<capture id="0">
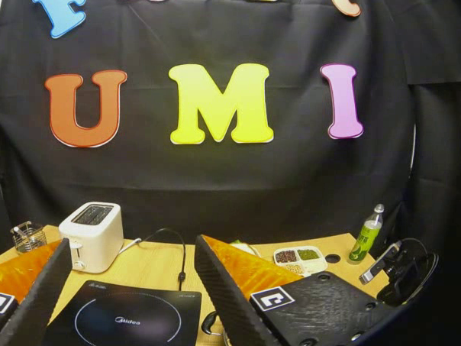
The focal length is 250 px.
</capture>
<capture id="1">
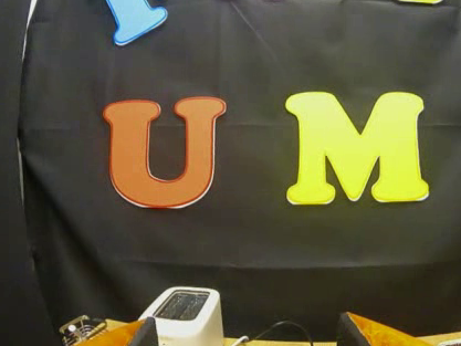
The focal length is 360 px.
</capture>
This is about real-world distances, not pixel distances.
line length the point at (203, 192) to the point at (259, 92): 28.0cm
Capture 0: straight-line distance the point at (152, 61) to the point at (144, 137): 27.8cm
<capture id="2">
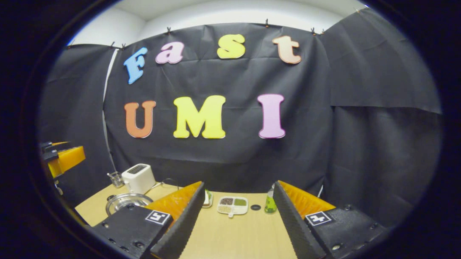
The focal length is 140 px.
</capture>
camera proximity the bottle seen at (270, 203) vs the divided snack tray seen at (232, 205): the bottle
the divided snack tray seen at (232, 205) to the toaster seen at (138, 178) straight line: 57.0cm
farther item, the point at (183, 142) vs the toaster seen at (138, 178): the point at (183, 142)
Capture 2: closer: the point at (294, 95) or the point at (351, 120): the point at (351, 120)
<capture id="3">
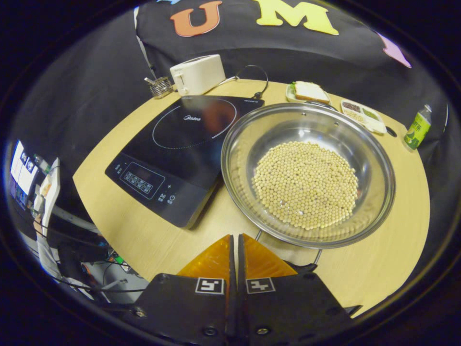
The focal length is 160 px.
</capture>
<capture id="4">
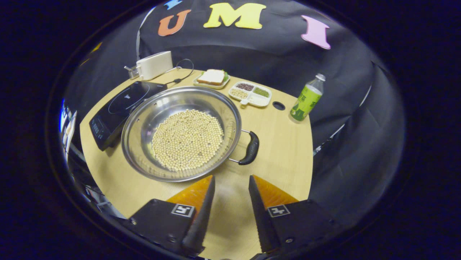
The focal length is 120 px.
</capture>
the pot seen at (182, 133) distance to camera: 27.1cm
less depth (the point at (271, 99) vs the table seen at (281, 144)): the table seen at (281, 144)
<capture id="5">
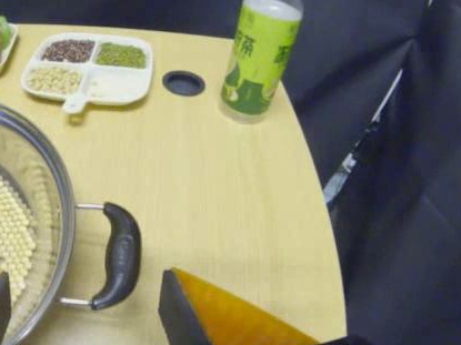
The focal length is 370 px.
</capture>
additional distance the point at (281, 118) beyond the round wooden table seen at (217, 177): 9.0cm
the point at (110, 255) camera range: 18.7cm
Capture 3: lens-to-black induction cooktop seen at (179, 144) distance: 26.7cm
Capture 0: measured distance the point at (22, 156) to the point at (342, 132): 113.7cm
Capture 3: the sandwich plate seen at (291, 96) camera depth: 42.0cm
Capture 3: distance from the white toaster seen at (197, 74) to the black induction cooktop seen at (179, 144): 35.8cm
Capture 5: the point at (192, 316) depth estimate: 11.3cm
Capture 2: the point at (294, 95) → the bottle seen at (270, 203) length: 69.9cm
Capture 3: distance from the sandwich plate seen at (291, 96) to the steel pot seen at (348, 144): 28.9cm
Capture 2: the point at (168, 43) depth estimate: 80.5cm
